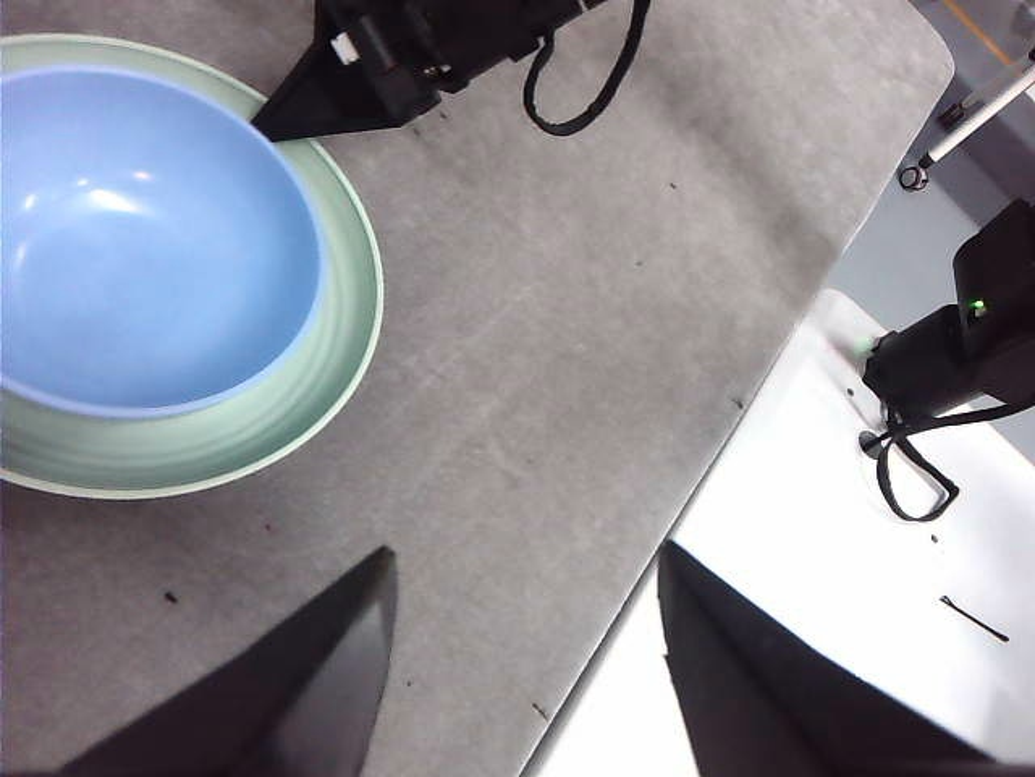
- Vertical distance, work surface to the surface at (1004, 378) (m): 0.093
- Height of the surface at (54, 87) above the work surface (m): 0.067
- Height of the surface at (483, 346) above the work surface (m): 0.000
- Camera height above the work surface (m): 0.316
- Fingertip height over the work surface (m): 0.204
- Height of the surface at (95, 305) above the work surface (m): 0.021
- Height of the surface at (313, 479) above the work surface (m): 0.000
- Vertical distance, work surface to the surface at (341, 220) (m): 0.032
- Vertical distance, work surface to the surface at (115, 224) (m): 0.025
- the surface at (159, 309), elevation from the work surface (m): 0.022
